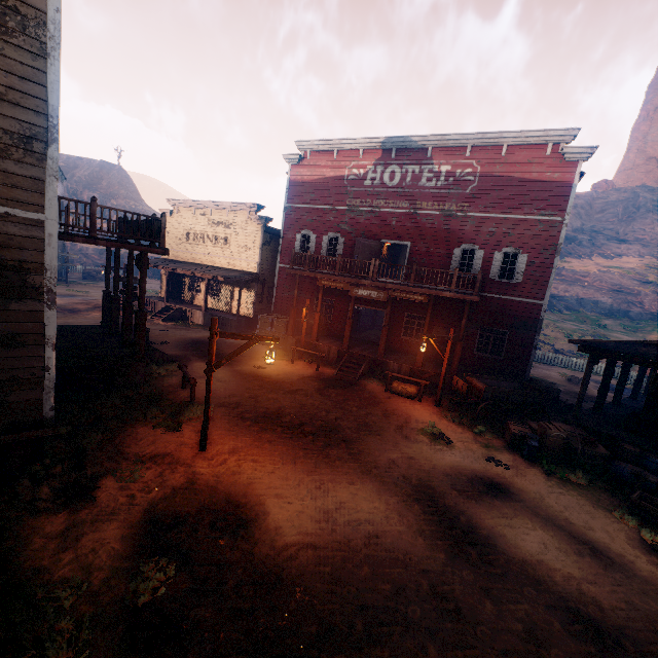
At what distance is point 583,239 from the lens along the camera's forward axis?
196ft

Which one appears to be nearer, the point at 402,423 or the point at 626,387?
the point at 402,423

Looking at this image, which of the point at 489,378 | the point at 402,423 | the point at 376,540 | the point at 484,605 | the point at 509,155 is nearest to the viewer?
the point at 484,605

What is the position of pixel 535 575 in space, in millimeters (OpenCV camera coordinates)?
(3730, 4456, 5953)

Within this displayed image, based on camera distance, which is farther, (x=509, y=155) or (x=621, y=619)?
(x=509, y=155)

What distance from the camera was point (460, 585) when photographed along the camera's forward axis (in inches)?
217

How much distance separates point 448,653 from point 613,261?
66.8 m

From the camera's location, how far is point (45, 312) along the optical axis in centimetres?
608

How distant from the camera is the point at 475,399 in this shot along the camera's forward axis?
12.3 metres

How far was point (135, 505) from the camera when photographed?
620cm

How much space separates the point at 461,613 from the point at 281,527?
10.5ft

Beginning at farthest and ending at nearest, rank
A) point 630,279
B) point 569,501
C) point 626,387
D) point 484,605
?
point 630,279 > point 626,387 > point 569,501 > point 484,605

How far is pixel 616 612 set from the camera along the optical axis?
545cm

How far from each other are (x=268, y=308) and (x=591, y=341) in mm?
19720

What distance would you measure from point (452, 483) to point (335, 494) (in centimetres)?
323

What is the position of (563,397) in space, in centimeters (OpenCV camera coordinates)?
(1332, 388, 1866)

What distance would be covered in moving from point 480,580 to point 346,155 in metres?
20.7

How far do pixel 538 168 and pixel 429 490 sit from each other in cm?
1606

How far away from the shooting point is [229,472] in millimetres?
7594

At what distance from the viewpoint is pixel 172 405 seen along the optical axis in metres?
10.4

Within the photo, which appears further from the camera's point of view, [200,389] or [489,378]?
[489,378]

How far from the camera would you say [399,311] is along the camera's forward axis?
760 inches

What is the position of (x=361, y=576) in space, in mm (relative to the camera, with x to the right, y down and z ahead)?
(533, 4072, 5418)
